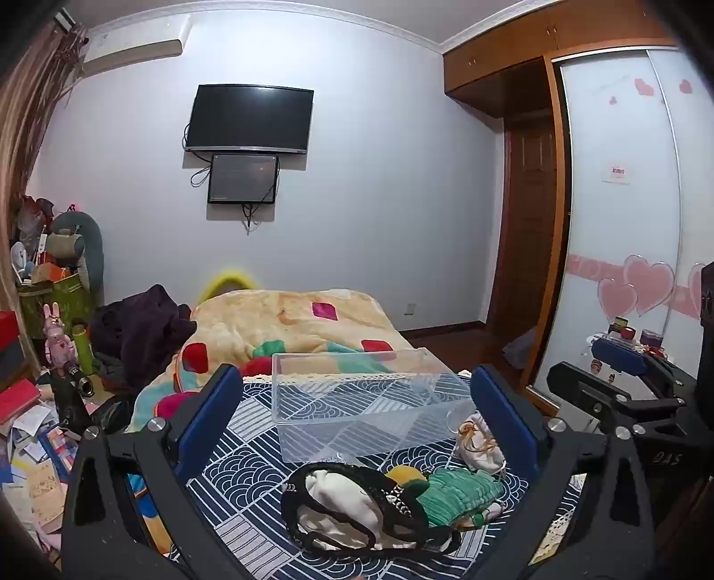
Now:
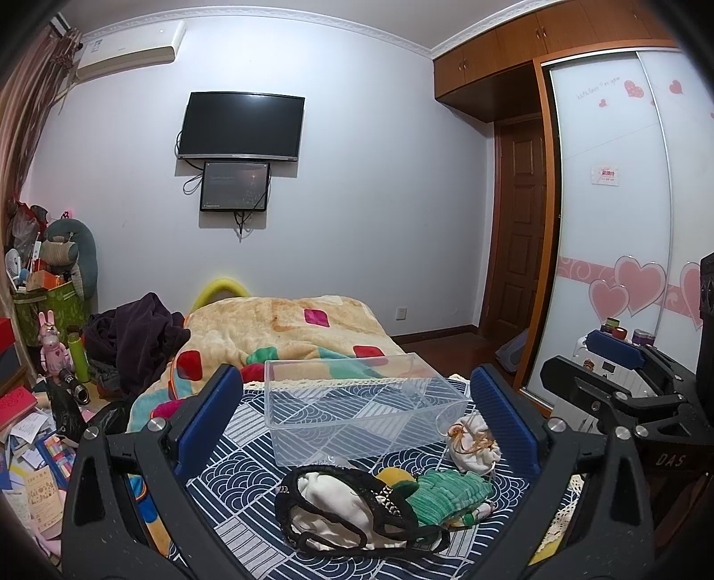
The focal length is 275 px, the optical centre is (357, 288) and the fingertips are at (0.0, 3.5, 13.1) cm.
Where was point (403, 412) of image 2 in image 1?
[413, 409]
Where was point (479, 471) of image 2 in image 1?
[489, 470]
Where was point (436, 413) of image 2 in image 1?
[446, 410]
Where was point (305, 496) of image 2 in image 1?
[313, 495]
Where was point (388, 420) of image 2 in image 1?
[397, 416]
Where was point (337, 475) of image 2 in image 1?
[346, 474]
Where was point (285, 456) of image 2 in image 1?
[292, 452]
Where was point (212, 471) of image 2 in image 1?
[216, 467]
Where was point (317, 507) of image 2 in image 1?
[325, 506]
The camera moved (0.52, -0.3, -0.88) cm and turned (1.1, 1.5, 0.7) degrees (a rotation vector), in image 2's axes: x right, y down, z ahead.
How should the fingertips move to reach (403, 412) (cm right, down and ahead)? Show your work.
Match in image 1: (413, 409)
Lens distortion: small
With the camera's turn undone = (413, 409) rotated by (-1.1, -1.5, -0.7) degrees = (407, 414)
Shift in x = 407 − 403 = 4 px, too small to triangulate
Depth ≈ 29.8 cm
Right of the camera ≈ 5.4 cm
Down from the camera ≈ 14.7 cm
From the fingertips = (right, down, depth) − fingertips = (5.4, 14.7, 29.8) − (0.0, 3.5, 13.1) = (5.4, 11.2, 16.7) cm
Between the fingers? no
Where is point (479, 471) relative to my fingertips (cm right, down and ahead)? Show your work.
Match in image 1: (489, 470)
Lens distortion: too large to triangulate
Depth ≈ 24.7 cm
Right of the camera ≈ 14.2 cm
Down from the camera ≈ 21.5 cm
From the fingertips = (right, down, depth) − fingertips = (14.2, 21.5, 24.7) − (0.0, 3.5, 13.1) = (14.2, 18.0, 11.6) cm
Between the fingers? no
